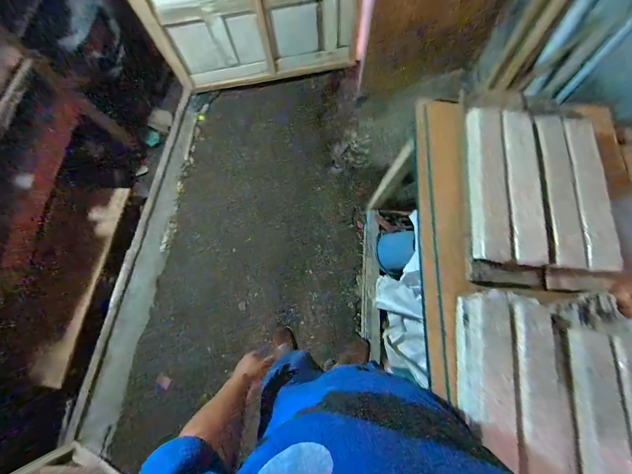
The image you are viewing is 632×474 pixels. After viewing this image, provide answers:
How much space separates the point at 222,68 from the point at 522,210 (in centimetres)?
173.4

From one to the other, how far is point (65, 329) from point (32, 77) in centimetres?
107.9

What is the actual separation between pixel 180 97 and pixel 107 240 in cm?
96.3

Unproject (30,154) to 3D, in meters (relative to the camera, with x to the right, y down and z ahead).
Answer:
(-1.208, -0.349, 1.146)

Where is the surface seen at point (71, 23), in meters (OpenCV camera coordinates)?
(-1.080, -0.943, 1.196)

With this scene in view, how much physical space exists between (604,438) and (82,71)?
2.175 meters

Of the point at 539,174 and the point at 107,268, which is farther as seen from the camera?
the point at 107,268

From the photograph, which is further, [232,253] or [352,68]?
[352,68]

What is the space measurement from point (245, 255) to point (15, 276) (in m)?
0.911

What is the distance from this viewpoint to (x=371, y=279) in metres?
1.350

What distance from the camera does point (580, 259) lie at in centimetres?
63.1

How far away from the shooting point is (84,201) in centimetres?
137.6

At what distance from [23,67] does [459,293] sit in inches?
68.92

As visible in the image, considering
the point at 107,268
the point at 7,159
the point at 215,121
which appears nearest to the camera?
the point at 7,159

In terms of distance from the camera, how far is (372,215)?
142.5cm

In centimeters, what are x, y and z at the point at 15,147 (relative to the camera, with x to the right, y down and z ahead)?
(-120.3, -35.8, 108.4)

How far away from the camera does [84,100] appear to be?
52.19 inches

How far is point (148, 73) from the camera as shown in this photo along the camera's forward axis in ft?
5.105

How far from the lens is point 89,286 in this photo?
4.375ft

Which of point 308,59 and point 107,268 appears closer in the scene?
point 107,268

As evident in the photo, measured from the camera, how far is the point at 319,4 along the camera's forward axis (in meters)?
1.475

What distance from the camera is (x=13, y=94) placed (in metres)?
1.062

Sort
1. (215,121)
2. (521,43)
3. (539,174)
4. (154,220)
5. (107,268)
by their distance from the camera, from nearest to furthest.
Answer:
(539,174)
(521,43)
(107,268)
(154,220)
(215,121)
